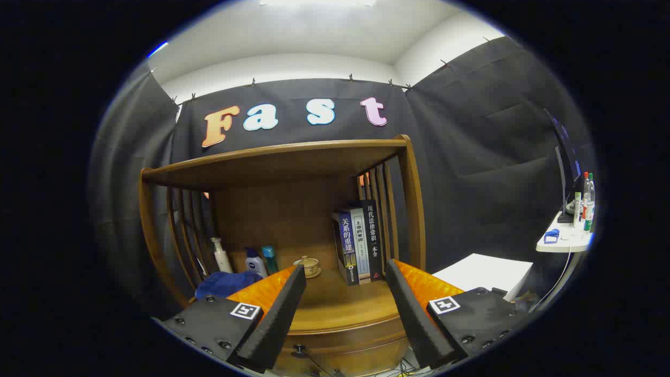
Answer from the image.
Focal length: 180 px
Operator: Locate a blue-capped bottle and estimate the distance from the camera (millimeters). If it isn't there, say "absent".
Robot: (255, 263), 440 mm
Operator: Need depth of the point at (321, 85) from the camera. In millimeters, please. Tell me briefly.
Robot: It's 1105 mm away.
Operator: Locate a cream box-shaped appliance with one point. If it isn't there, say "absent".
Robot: absent
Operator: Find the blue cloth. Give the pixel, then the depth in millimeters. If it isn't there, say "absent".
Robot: (225, 284), 313 mm
